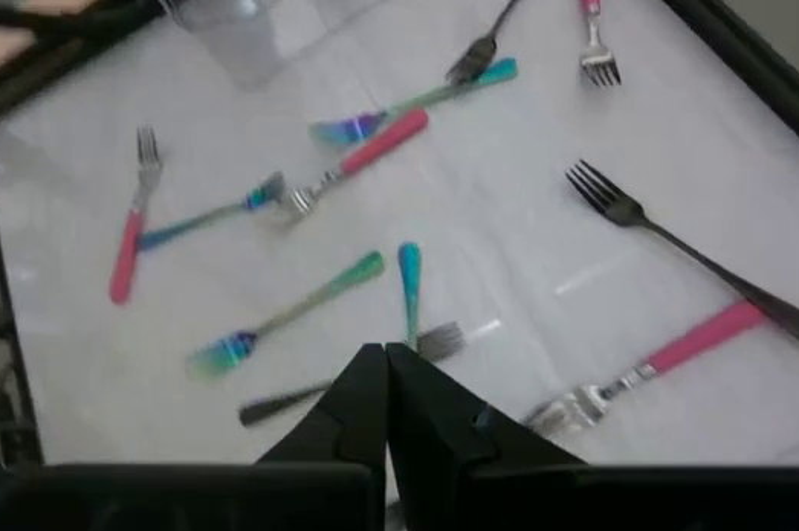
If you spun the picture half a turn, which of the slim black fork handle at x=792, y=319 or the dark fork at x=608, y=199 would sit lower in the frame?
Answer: The dark fork.
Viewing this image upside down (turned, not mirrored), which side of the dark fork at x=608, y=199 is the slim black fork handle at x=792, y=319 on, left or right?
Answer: Left.
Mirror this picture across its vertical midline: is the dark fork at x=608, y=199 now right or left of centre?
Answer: Left.
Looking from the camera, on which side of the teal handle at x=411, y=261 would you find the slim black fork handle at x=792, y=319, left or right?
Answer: Right.
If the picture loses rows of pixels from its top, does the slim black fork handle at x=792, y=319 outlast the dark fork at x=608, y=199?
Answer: Yes.
